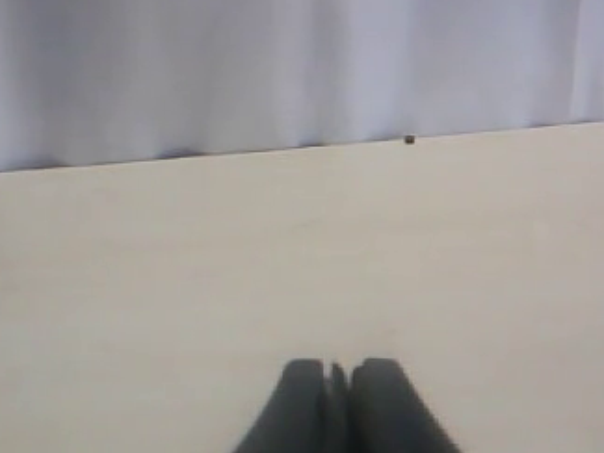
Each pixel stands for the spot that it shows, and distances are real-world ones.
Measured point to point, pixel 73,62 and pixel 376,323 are 0.302 meters apart.
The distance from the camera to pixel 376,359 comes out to 0.450 meters.
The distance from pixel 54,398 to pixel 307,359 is 0.123 meters.
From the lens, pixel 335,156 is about 0.663 meters away.
